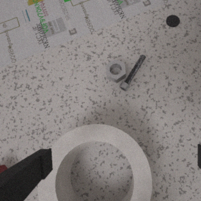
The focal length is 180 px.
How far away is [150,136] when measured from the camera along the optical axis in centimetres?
22.2

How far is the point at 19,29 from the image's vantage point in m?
0.289

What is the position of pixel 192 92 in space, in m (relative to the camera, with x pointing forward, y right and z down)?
(0.227, 0.123, -0.011)

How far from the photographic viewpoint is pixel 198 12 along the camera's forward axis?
25.5 cm

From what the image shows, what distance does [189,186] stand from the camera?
201 mm

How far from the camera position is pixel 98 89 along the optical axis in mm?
248

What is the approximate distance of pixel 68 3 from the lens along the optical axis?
0.950 feet

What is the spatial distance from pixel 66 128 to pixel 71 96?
4.3 centimetres

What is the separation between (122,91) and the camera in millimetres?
242

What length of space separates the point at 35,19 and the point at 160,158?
0.271 metres

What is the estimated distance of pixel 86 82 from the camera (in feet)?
0.828

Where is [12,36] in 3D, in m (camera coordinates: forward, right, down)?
(0.288, -0.131, -0.097)

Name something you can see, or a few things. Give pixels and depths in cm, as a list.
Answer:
- coin (172, 21): 25.5 cm
- bolt (132, 74): 23.6 cm
- nut (116, 65): 24.5 cm
